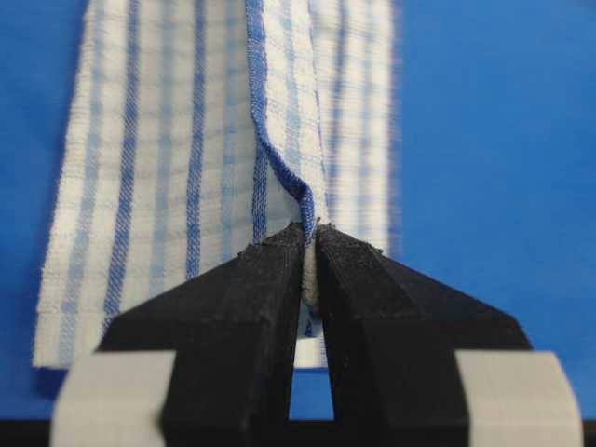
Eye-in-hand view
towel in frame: true
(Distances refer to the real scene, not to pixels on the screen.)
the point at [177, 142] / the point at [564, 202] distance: 18.6 centimetres
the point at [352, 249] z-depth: 12.7 centimetres
